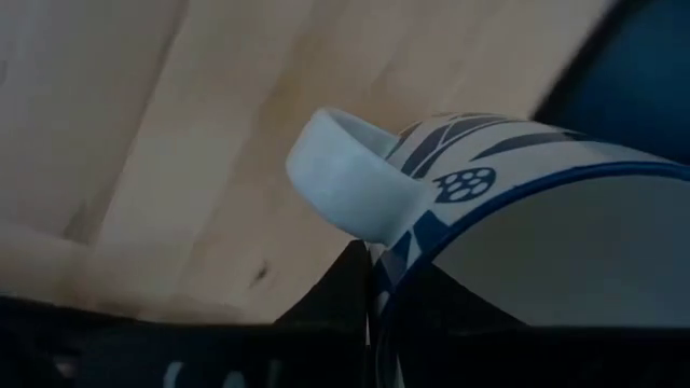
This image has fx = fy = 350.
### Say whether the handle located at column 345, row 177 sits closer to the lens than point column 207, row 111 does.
Yes

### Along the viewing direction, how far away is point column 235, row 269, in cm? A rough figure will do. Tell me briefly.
The camera is separated from point column 235, row 269 by 22 cm.

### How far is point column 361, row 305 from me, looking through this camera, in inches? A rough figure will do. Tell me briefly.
The camera is separated from point column 361, row 305 by 3 in.

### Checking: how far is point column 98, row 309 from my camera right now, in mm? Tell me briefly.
From where the picture was taken, point column 98, row 309 is about 207 mm away.

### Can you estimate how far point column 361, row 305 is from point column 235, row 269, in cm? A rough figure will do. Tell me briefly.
The real-world distance between point column 235, row 269 and point column 361, row 305 is approximately 17 cm.

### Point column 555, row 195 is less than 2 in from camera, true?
No

